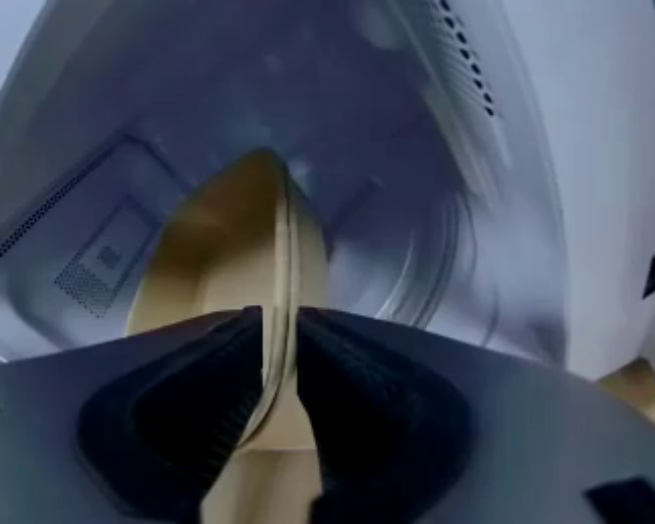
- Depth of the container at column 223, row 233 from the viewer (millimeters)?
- Approximately 201 mm.
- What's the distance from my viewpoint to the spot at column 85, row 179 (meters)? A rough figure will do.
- Approximately 0.22 m.
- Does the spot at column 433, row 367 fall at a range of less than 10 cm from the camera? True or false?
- True.
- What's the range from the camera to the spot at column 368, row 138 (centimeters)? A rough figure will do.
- Approximately 28 cm.
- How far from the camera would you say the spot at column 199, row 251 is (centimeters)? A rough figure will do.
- Approximately 20 cm.
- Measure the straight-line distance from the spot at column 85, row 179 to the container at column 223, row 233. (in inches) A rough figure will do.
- Approximately 6 in.
